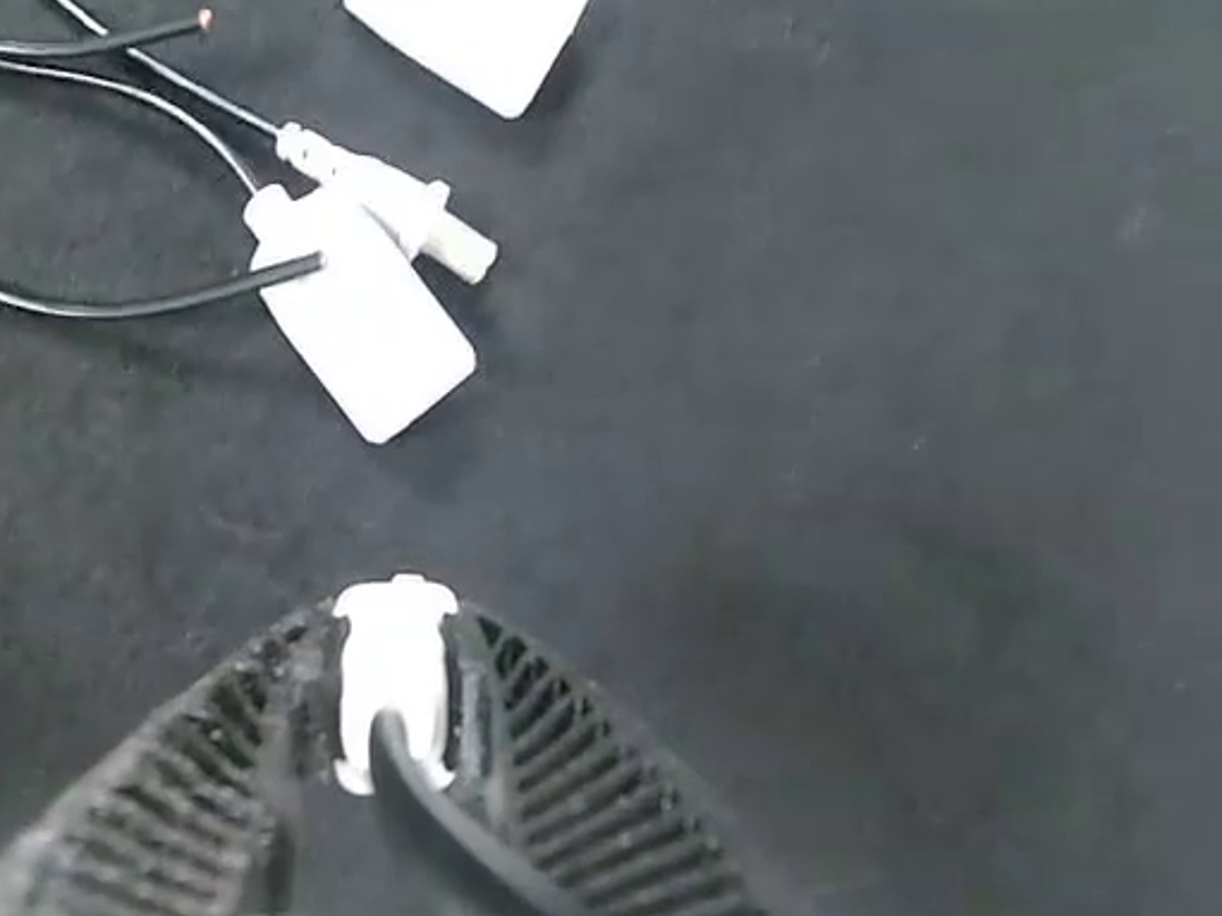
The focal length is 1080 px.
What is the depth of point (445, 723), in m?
0.121
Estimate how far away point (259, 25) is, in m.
0.242
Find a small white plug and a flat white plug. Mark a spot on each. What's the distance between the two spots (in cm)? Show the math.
Small white plug: pixel (405, 627), depth: about 12.6 cm
Flat white plug: pixel (364, 328), depth: about 22.3 cm
Gap in the image plane: about 5.4 cm
Depth gap = 22.3 - 12.6 = 9.7 cm
Distance = sqrt(gap in the image plane^2 + depth gap^2) = sqrt(5.4^2 + 9.7^2) = 11.1 cm
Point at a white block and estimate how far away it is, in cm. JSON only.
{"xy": [460, 5], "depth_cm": 23.3}
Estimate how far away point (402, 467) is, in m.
0.246
